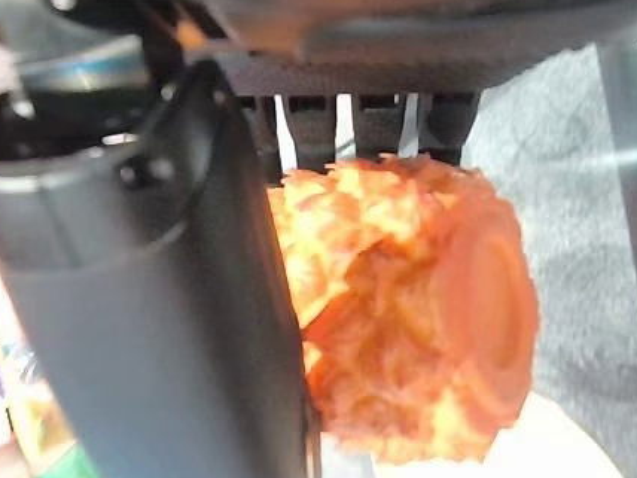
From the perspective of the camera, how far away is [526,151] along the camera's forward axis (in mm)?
251

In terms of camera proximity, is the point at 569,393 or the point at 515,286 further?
the point at 569,393

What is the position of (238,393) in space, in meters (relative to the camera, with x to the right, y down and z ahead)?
(-0.012, 0.024, 0.072)

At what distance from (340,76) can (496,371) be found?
0.090 meters

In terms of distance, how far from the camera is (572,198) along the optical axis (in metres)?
0.241

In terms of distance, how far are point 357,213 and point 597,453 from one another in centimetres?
22.5

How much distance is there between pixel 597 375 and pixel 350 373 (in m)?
0.211

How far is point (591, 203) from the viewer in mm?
234

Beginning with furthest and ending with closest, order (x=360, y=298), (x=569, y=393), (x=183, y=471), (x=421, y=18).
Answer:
(x=569, y=393) > (x=360, y=298) > (x=183, y=471) > (x=421, y=18)

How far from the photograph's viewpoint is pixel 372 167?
0.446 ft

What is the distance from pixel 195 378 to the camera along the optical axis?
2.63 inches

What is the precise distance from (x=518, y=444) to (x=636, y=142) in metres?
0.196

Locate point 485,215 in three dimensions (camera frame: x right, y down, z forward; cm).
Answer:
(5.0, -0.7, 13.1)

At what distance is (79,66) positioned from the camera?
0.054 metres

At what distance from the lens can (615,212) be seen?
227mm

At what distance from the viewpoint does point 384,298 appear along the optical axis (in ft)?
0.382

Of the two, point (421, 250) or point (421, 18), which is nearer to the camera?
point (421, 18)

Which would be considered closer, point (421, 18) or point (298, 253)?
point (421, 18)

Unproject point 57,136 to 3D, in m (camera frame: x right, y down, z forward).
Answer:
(-0.034, -0.013, 0.059)

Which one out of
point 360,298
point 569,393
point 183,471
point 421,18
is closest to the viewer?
point 421,18

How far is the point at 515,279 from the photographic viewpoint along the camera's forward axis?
0.136m

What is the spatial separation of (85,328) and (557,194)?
249 millimetres
